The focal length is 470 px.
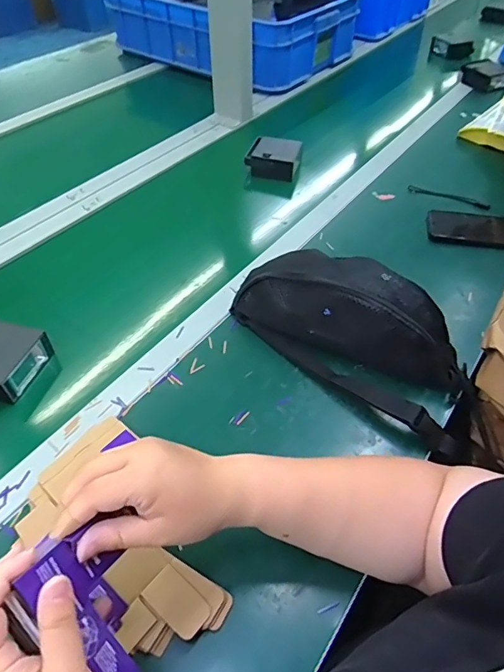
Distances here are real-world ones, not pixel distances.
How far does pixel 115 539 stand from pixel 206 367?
0.28 m

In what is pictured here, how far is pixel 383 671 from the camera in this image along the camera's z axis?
0.29 meters

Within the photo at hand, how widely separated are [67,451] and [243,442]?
0.18 meters

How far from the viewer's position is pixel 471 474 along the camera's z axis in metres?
0.40

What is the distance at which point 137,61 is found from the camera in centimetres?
135.9

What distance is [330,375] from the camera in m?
0.55

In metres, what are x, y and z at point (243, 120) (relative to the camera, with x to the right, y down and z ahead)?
(-0.019, -0.473, 1.027)

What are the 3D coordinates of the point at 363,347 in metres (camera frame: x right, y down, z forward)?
(0.132, 0.014, 0.556)

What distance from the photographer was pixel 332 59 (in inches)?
46.98

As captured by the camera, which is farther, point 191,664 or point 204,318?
point 204,318

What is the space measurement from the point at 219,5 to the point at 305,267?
634 millimetres

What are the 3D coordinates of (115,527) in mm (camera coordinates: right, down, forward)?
(-92, 130, 324)

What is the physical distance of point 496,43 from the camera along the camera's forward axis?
1.62 metres

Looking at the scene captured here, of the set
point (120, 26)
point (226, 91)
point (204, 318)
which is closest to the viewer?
point (204, 318)

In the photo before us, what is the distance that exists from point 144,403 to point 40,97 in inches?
42.93

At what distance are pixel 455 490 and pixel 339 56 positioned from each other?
1.21 metres

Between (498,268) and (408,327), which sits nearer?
(408,327)

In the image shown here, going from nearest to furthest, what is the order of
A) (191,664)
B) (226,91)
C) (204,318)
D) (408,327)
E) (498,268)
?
(191,664) < (408,327) < (204,318) < (498,268) < (226,91)

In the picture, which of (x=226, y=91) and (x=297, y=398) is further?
(x=226, y=91)

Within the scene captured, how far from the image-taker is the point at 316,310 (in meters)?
0.56

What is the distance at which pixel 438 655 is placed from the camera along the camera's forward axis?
10.54 inches

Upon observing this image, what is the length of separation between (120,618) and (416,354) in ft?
1.26

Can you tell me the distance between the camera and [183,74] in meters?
1.25
